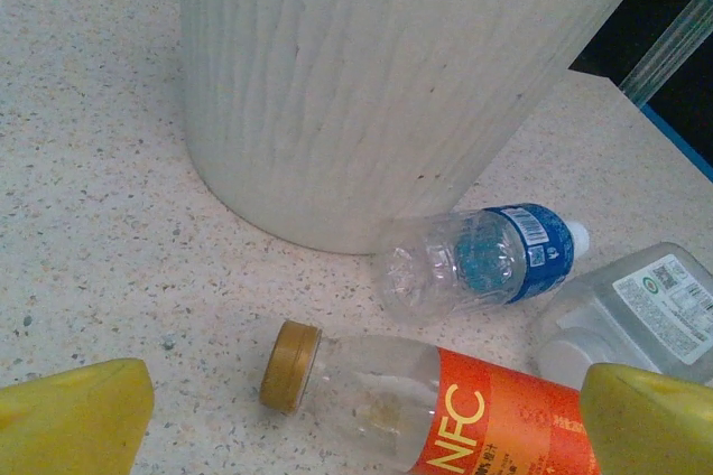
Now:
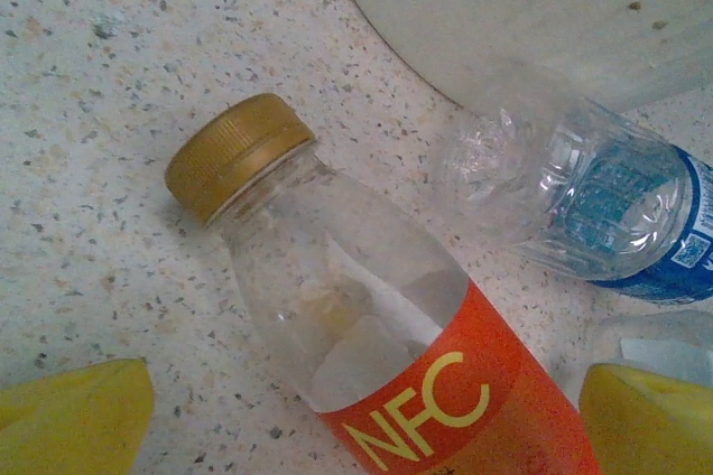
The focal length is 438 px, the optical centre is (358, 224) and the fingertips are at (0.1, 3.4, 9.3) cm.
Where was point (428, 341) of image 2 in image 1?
[437, 391]
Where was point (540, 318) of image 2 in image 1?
[500, 342]
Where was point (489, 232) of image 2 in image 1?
[434, 315]
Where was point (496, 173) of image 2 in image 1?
[415, 280]
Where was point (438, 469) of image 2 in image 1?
[485, 449]
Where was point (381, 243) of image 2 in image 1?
[382, 360]
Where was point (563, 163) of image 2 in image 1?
[440, 260]
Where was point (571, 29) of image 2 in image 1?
[401, 197]
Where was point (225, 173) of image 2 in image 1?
[293, 374]
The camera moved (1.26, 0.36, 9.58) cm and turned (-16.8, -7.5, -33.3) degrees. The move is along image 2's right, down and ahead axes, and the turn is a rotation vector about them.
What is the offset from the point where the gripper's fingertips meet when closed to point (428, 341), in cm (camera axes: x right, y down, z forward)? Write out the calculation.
In image 1: (437, 391)
Lens distortion: small
Corrected for the turn = (437, 391) rotated by (16.8, 7.5, 33.3) degrees = (422, 294)
Shift in y = 294 − 341 = -47 px
Pixels from centre = 294 − 224 = 70 px
Depth = (focal length × move down − pixels from centre × move ahead) ÷ shift = (438 × 0.36 − 70 × 9.58) ÷ (-47) = (157.68 − 670.6) ÷ (-47) = -512.92 ÷ (-47) = 10.9 cm
Right of the camera = (x − centre x) × depth ÷ focal length = (428 − 358) × 10.9 ÷ 438 = 1.7 cm
Down from the camera = (y − centre y) × depth ÷ focal length = (341 − 224) × 10.9 ÷ 438 = 2.9 cm
From the fingertips = (right, down, depth) − fingertips = (1.7, 2.9, 10.9) − (0.1, 3.4, 9.3) = (1.6, -0.5, 1.6) cm
Between the fingers? no
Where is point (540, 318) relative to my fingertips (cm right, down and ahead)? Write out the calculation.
In image 1: (500, 342)
Lens distortion: small
Corrected for the turn = (500, 342) rotated by (16.8, 7.5, 33.3) degrees = (500, 293)
Shift in x = 500 − 540 = -40 px
Pixels from centre = 500 − 358 = 142 px
Depth = (focal length × move right − pixels from centre × move ahead) ÷ shift = (438 × 1.26 − 142 × 9.58) ÷ (-40) = (551.88 − 1360.36) ÷ (-40) = -808.48 ÷ (-40) = 20.2 cm
Right of the camera = (x − centre x) × depth ÷ focal length = (540 − 358) × 20.2 ÷ 438 = 8.4 cm
Down from the camera = (y − centre y) × depth ÷ focal length = (318 − 224) × 20.2 ÷ 438 = 4.3 cm
From the fingertips = (right, down, depth) − fingertips = (8.4, 4.3, 20.2) − (0.1, 3.4, 9.3) = (8.3, 0.9, 10.9) cm
Between the fingers? no
